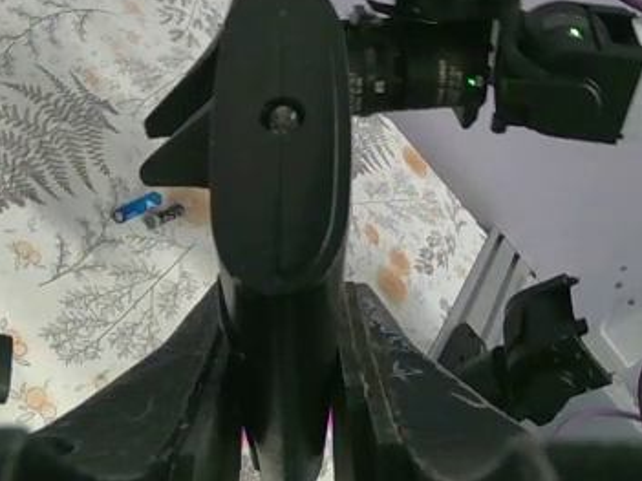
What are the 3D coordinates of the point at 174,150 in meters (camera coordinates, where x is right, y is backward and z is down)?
(-0.084, -0.448, -0.052)

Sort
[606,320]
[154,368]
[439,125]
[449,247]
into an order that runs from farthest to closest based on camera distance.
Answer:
[439,125]
[449,247]
[606,320]
[154,368]

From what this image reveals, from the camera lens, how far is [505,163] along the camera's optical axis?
90.7 centimetres

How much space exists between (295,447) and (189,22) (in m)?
0.67

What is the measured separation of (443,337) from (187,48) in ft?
1.17

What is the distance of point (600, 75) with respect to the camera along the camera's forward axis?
431 mm

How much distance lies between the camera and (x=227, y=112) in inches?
3.33

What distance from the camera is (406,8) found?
1.414 ft

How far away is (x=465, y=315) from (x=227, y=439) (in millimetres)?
725

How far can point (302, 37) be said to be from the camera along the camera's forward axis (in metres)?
0.09

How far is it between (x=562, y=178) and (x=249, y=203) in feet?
2.81

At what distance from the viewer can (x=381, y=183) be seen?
812 millimetres

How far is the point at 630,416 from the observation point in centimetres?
82.0

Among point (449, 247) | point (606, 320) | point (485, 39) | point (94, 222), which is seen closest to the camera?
point (485, 39)

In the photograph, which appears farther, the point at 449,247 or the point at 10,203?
the point at 449,247

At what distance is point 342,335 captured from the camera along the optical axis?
0.355ft

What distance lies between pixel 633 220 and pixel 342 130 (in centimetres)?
86.8

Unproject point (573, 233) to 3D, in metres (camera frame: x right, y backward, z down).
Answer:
(0.290, -0.911, -0.009)

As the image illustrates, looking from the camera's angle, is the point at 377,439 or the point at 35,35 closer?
the point at 377,439

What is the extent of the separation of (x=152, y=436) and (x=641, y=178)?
2.841 ft

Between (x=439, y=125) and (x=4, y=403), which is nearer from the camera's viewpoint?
(x=4, y=403)

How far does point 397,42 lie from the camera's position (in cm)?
44.2

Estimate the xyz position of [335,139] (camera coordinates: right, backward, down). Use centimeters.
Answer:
(0.1, -8.3, -1.1)
